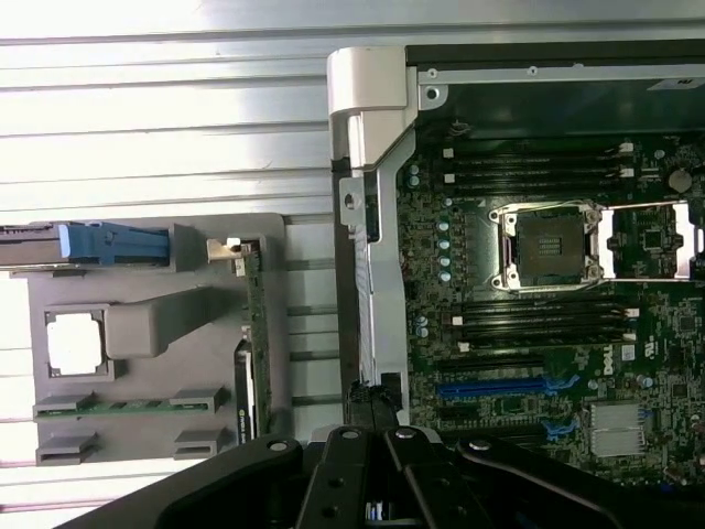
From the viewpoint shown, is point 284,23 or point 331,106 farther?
point 284,23

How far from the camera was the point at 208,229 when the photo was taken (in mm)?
369

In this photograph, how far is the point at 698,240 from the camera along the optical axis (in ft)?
1.031

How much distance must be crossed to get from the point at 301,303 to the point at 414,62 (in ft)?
0.746

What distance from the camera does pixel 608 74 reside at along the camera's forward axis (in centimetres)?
21.4

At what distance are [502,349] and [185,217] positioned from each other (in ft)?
0.954

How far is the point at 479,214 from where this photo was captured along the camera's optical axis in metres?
0.362

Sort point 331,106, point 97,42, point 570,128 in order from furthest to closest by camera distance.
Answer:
point 97,42 → point 570,128 → point 331,106

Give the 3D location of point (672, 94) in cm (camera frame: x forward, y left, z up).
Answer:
(26.8, -20.0, 10.9)

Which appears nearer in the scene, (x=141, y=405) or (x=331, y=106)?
(x=331, y=106)

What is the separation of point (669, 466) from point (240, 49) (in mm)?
520

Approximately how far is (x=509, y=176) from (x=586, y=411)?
0.211 metres

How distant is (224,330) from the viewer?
1.222ft

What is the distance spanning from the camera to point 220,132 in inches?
14.62

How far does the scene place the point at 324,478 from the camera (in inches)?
3.36

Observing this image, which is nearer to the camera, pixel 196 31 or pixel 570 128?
pixel 570 128

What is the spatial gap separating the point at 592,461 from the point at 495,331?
0.477 feet

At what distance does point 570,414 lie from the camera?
14.63 inches

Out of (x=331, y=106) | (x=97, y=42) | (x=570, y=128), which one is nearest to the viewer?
(x=331, y=106)

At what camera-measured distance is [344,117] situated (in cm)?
21.9

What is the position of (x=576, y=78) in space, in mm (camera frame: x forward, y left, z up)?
(213, -112, 95)

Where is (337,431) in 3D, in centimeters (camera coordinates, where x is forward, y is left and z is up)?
(11.0, 0.4, -4.1)

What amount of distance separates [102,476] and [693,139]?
0.591m
